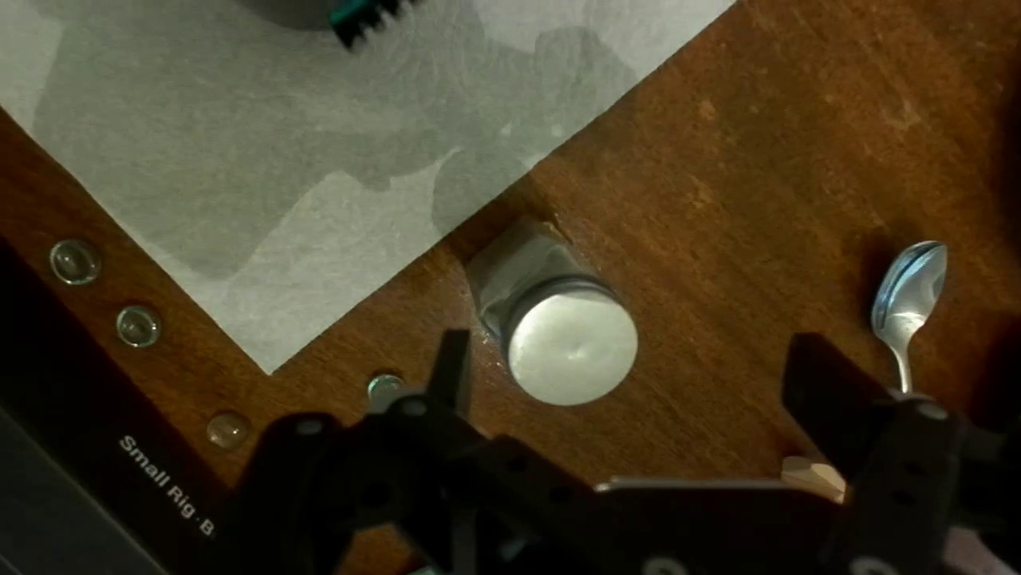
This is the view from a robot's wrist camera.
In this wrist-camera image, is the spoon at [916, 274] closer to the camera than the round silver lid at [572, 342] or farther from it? farther
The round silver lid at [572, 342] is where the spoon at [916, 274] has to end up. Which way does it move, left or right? left
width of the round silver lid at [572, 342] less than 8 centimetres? Yes
